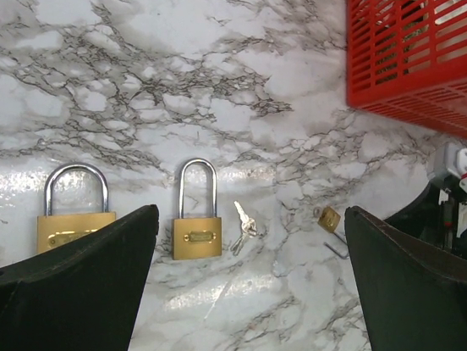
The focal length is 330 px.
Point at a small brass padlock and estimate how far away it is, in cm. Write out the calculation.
Location: (328, 220)
Edges: (325, 228), (334, 210)
Size in the image = √((334 - 325)² + (228 - 210)²) = 20 px
True size ≈ 3.0 cm
Distance = focal length × true size / size in the image = 330 × 3.0 / 20 = 49.5 cm
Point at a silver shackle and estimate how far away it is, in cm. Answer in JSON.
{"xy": [69, 167], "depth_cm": 32.5}
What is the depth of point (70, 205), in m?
0.324
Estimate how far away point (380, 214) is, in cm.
55.1
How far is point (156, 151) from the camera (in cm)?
37.2
